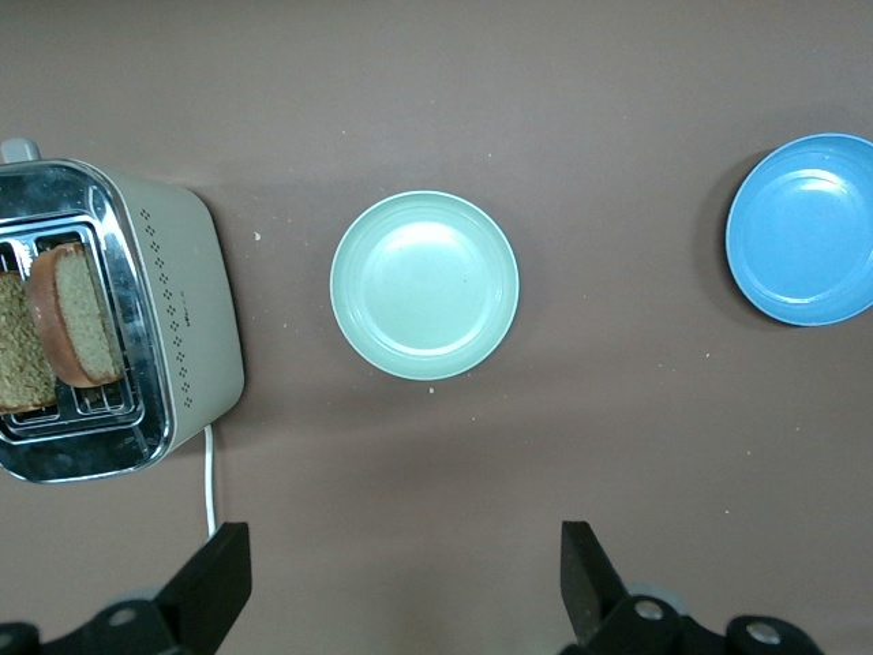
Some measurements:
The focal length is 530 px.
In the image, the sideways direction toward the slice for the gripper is left.
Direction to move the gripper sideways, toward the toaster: left.
